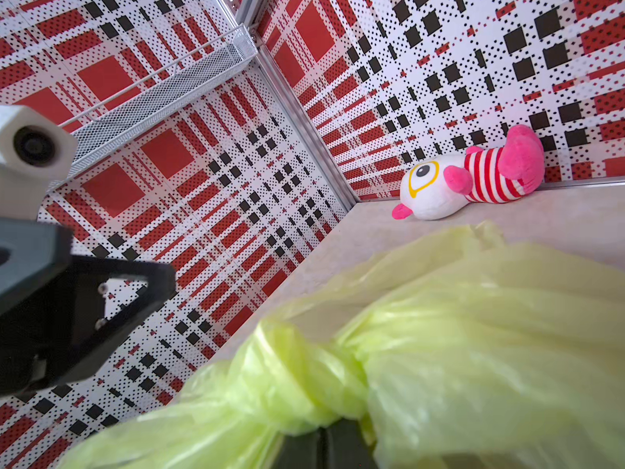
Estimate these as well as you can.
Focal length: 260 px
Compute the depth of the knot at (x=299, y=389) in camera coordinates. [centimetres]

Maybe 6.8 cm.

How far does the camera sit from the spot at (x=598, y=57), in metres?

That's 0.265 m.

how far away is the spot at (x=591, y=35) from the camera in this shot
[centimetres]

Maybe 25.8 cm.

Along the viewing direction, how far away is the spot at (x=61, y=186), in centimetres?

Roughly 46.8 cm from the viewpoint.

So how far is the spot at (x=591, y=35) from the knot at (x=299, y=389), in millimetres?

It comes to 416 mm.

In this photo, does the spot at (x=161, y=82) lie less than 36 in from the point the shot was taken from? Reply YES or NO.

YES

